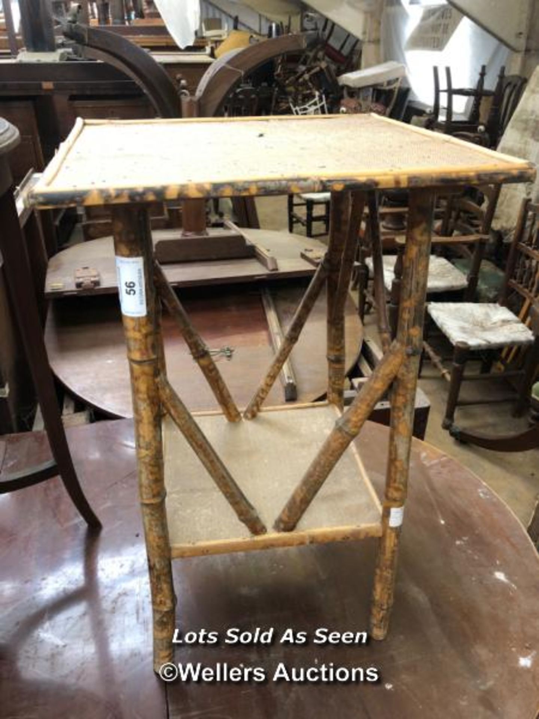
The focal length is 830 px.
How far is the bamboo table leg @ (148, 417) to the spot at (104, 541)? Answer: It comes to 0.41m.
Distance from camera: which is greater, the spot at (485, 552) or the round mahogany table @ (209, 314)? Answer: It's the round mahogany table @ (209, 314).
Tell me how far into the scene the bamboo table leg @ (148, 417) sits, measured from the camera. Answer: It's about 1.03m away.
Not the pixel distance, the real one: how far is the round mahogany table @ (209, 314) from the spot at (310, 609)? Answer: Approximately 1.06m.
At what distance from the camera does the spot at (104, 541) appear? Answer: The camera is 1.36m from the spot at (104, 541).
